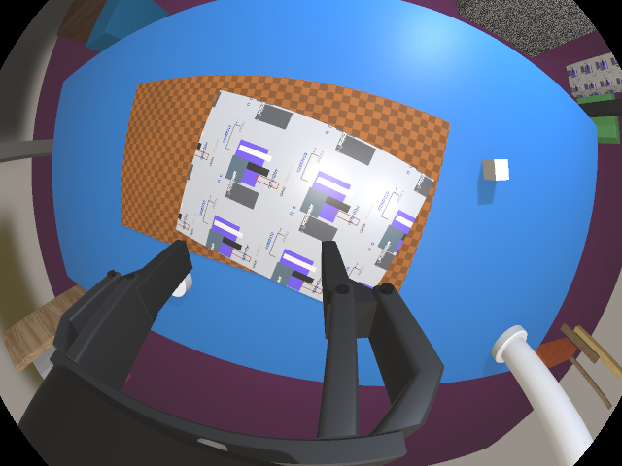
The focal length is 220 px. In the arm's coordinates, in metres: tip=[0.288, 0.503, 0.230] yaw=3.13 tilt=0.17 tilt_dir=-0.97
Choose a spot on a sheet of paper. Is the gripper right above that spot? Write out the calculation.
Sheet of paper: at (296, 195)
Spot straight below the gripper: (297, 208)
Gap right in the image ≈ 0.000 m
Gap up in the image ≈ 0.016 m
Image right, in the arm's axes = (cos(yaw), sin(yaw)) = (cos(3.13), sin(3.13)) = (-1.000, 0.012)
Image up, in the arm's axes = (-sin(yaw), cos(yaw)) = (-0.012, -1.000)
Move = gap right · image right + gap up · image up = 0.000 · (-1.000, 0.012) + 0.016 · (-0.012, -1.000) = (0.000, -0.016) m
Goal = tip + move = (0.288, 0.503) + (0.000, -0.016) = (0.288, 0.487) m
Length of the move = √(0.000² + (-0.016)²) = 0.016 m
Lined up (within 0.02 m)? 0.016 < 0.02, so yes
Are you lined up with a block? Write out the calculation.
Block: at (496, 169)
Spot straight below the gripper: (297, 208)
Gap right in the image ≈ 0.250 m
Gap up in the image ≈ 0.064 m
Image right, in the arm's axes = (cos(yaw), sin(yaw)) = (cos(3.13), sin(3.13)) = (-1.000, 0.012)
Image up, in the arm's axes = (-sin(yaw), cos(yaw)) = (-0.012, -1.000)
Move = gap right · image right + gap up · image up = 0.250 · (-1.000, 0.012) + 0.064 · (-0.012, -1.000) = (-0.251, -0.061) m
Goal = tip + move = (0.288, 0.503) + (-0.251, -0.061) = (0.037, 0.442) m
Length of the move = √((-0.251)² + (-0.061)²) = 0.258 m
Lined up (within 0.02 m)? 0.258 ≥ 0.02, so no
